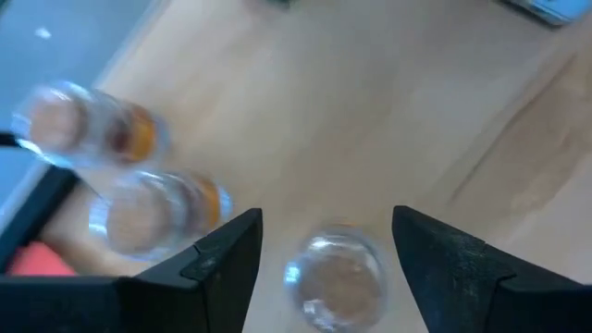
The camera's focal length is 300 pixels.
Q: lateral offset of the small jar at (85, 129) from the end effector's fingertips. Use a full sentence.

The sideways correction needed to align the end effector with the small jar at (85, 129) is 0.109 metres left.

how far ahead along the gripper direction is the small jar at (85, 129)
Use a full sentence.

The remaining forward travel before the fingers are even with the small jar at (85, 129) is 0.039 metres.

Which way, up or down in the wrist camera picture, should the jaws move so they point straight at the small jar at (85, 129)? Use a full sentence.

Judging by the wrist camera, the tool tip reaches alignment with the small jar at (85, 129) by moving up.

